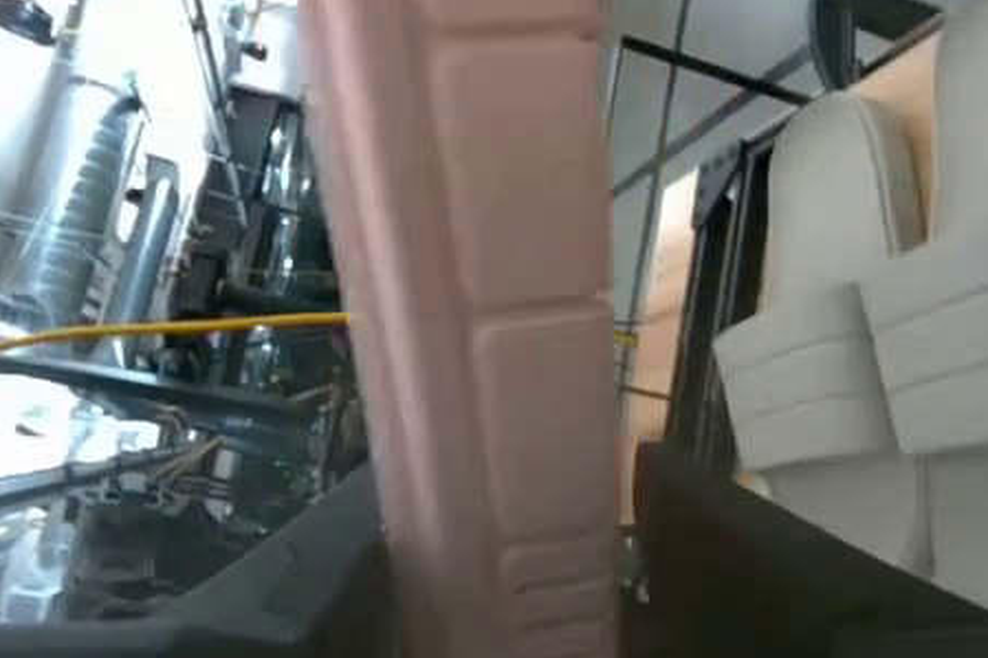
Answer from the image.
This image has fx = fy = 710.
(1) Say the move that gets the fingers lined up with the pale pink slide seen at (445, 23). Give it in millimetres. No need to be exact. Answer in a sentence.
Solution: In the wrist camera view, aligning the jaws with the pale pink slide takes a move of 12 mm left and 60 mm up.
(2) I want to know how far the pale pink slide is from the camera. Give it in millimetres. No need to be exact. Answer in a sentence.
Solution: From the lens, the pale pink slide is about 60 mm away.
